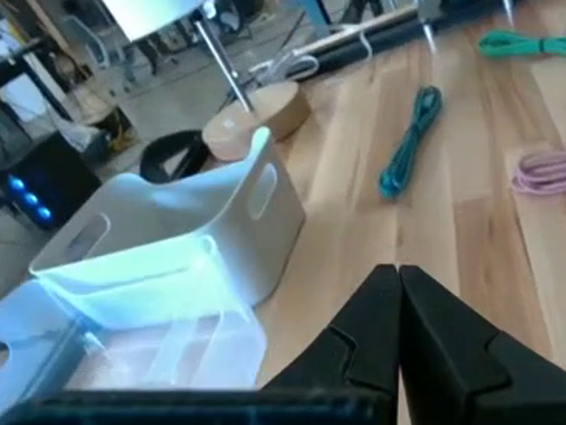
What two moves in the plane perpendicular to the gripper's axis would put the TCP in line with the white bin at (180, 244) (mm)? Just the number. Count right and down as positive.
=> -127, 78
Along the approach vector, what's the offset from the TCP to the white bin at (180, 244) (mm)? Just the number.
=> 203
